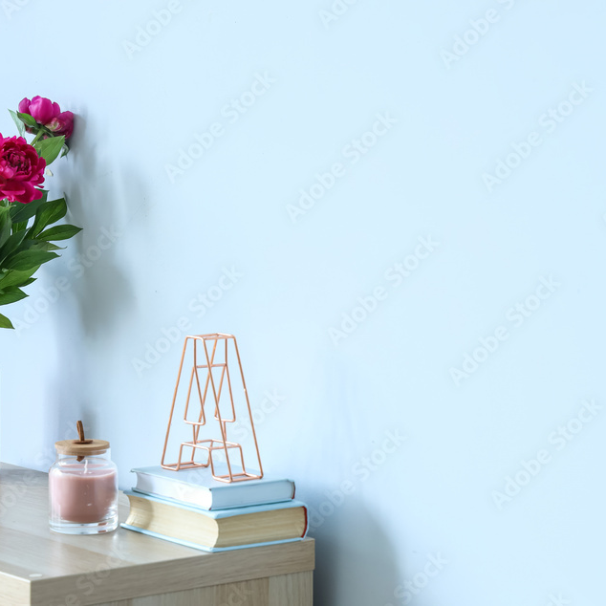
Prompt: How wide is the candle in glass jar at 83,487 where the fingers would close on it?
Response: 0.07 meters

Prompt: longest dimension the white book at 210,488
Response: It's about 0.17 meters long.

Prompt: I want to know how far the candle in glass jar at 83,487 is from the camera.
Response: Around 1.57 meters.

